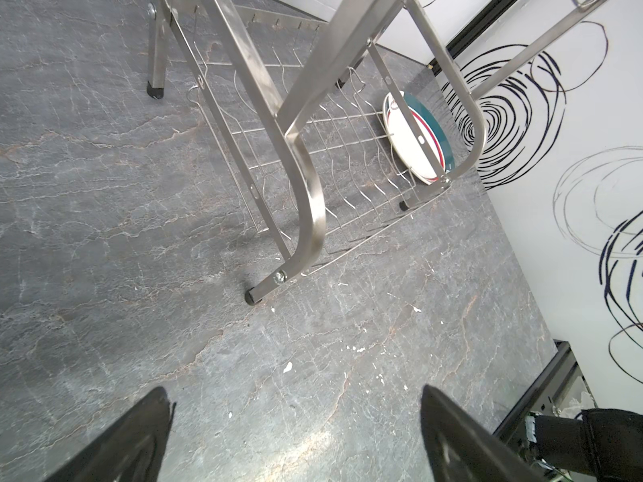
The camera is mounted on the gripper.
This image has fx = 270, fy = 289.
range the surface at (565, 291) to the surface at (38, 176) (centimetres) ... 90.2
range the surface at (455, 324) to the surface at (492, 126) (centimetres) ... 53.4
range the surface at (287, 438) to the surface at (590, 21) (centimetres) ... 87.6
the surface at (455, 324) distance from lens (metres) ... 0.446
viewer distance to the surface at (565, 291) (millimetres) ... 653
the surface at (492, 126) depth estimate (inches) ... 28.8
